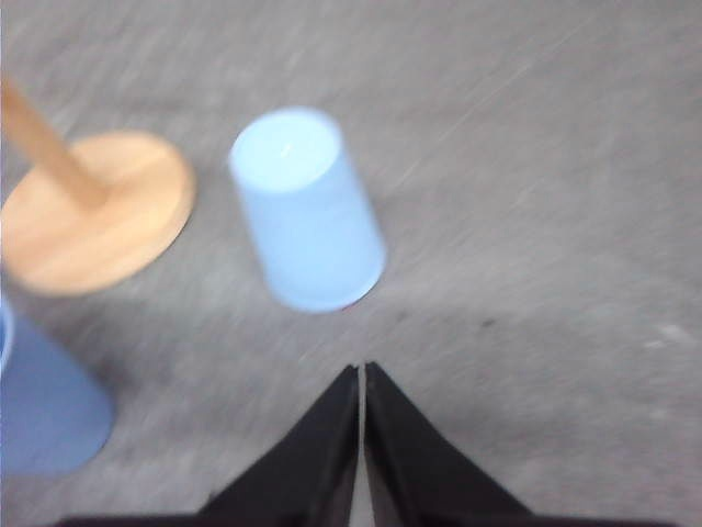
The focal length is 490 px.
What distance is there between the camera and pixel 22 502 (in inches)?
10.93

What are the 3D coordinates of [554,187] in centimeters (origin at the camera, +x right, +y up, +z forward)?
(13.8, 5.3, 35.5)

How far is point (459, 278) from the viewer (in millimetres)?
325

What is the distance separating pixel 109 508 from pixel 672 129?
1.475ft

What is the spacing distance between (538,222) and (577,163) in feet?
0.21

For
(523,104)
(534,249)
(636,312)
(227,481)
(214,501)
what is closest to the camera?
(214,501)

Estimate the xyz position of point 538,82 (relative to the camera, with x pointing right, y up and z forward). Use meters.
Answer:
(0.147, 0.148, 0.413)

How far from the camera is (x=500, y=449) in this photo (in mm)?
266

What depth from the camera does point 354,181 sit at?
27.7cm

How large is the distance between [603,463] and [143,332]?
28.4 centimetres

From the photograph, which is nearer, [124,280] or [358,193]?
[358,193]

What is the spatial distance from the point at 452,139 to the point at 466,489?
0.35 meters

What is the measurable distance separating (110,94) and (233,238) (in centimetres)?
22.4

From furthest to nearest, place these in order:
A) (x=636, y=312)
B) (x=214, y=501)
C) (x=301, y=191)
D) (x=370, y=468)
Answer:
(x=636, y=312)
(x=301, y=191)
(x=370, y=468)
(x=214, y=501)

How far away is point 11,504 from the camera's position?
0.910 feet

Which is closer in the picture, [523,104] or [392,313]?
[392,313]

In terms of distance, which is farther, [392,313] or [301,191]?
[392,313]

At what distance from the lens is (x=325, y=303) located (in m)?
0.32

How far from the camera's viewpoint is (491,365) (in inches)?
11.46

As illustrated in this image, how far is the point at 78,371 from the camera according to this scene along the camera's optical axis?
10.67 inches

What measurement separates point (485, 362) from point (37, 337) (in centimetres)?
23.4

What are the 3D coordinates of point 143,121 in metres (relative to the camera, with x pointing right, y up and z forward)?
(-0.192, 0.124, 0.441)

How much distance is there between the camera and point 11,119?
29.3 centimetres
